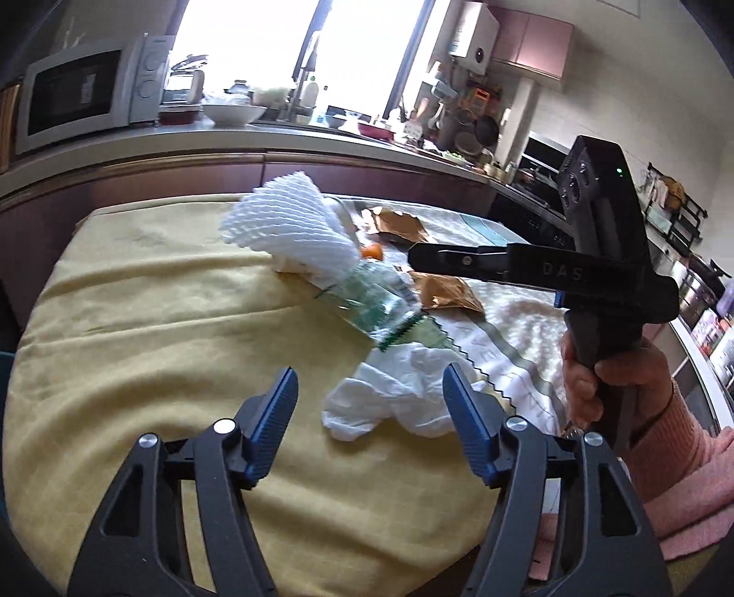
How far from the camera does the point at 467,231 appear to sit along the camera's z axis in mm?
561

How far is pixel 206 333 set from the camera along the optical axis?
0.173m

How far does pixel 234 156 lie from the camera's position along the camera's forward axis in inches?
20.16

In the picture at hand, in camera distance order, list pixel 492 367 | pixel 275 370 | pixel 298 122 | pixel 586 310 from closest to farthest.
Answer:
pixel 586 310
pixel 275 370
pixel 492 367
pixel 298 122

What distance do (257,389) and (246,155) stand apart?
569mm

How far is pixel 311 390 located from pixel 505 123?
2.294 m

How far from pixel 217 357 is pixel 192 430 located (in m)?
0.055

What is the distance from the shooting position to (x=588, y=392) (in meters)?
0.128

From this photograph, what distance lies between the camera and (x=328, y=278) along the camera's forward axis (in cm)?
22.5

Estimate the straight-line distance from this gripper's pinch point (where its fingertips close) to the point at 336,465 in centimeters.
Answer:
5.8

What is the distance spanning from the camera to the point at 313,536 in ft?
0.311

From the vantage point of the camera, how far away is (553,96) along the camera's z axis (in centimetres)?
134.7

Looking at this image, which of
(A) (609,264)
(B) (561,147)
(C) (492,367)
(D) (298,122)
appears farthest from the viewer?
(B) (561,147)

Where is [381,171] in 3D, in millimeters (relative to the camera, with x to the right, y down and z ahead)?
(39, -412, 864)

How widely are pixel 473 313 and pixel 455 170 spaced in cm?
109.6

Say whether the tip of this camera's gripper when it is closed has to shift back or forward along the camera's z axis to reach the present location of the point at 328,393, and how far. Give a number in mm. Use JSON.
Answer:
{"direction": "forward", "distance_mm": 38}

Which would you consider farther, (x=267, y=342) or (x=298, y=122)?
(x=298, y=122)

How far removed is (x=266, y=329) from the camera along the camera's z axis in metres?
0.196

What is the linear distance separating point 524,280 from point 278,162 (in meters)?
0.649

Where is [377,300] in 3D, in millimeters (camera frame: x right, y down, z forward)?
(6, 2, 209)

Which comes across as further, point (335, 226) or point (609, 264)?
point (335, 226)

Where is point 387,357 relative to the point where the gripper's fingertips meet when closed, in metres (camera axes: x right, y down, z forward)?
(0.012, 0.005, 0.055)

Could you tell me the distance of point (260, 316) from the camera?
0.204 meters

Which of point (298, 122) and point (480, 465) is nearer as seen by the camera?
point (480, 465)

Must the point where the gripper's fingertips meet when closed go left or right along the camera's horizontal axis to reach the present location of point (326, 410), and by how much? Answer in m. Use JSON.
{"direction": "left", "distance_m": 0.026}

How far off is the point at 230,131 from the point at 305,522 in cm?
64.5

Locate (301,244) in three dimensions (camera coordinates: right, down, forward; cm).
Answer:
(-5.1, -4.0, 20.5)
